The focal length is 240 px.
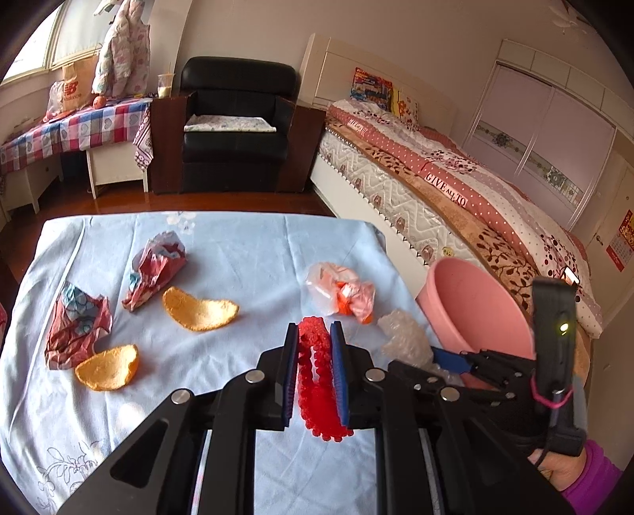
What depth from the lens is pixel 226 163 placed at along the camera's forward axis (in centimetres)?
112.3

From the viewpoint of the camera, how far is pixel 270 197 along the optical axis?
1.345 m

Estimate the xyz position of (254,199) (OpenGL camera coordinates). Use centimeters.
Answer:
(-33.7, 38.7, -128.8)

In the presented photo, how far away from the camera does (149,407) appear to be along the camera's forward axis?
0.136 meters

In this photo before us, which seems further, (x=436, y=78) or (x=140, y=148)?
(x=436, y=78)

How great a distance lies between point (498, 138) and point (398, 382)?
3323mm

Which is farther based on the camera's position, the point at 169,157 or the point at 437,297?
the point at 169,157

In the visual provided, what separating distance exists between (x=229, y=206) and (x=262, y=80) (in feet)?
3.144

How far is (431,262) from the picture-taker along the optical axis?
2.396 feet

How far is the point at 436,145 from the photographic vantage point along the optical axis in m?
0.952

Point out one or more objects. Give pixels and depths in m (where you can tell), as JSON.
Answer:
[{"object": "black armchair", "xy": [235, 146], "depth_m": 1.060}, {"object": "checked side table", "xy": [75, 127]}, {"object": "red foam net sleeve", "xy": [317, 380]}, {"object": "bed", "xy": [455, 190], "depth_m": 0.664}, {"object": "blue cloth", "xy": [246, 254], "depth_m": 0.285}]

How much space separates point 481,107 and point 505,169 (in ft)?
2.969

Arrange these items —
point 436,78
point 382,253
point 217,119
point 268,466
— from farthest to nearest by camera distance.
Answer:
1. point 436,78
2. point 217,119
3. point 382,253
4. point 268,466

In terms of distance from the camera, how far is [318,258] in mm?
315

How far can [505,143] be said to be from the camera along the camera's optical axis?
1.941m

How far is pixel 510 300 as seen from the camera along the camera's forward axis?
1.078 feet

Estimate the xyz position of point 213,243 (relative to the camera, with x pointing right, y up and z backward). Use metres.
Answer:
(-0.125, 0.032, -0.281)

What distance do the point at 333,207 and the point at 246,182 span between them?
502mm
